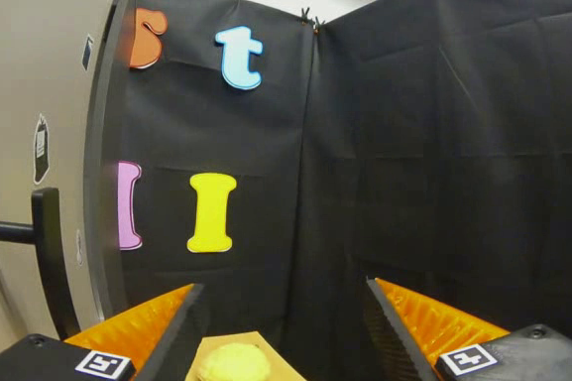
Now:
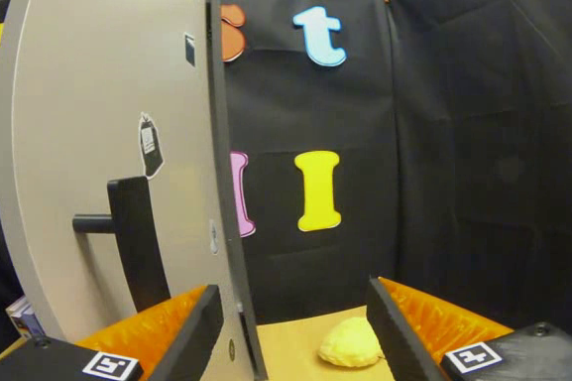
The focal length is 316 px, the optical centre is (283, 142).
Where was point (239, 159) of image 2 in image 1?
[131, 170]
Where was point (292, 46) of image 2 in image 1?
[209, 63]
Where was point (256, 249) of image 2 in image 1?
[138, 264]
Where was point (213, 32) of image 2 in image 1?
[111, 36]
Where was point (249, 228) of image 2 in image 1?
[134, 242]
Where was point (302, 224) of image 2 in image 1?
[191, 245]
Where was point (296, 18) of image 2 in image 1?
[219, 35]
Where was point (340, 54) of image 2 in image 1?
[255, 78]
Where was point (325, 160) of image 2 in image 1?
[222, 183]
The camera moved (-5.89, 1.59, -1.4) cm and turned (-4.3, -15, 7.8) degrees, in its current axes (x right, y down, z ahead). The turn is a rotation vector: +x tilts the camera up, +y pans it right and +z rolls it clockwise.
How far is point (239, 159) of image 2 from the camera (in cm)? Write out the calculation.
Match in image 1: (131, 170)
Lens distortion: too large to triangulate
Depth by eye ≈ 99.2 cm
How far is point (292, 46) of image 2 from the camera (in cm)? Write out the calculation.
Match in image 1: (209, 63)
Lens distortion: too large to triangulate
Depth by eye ≈ 105.4 cm
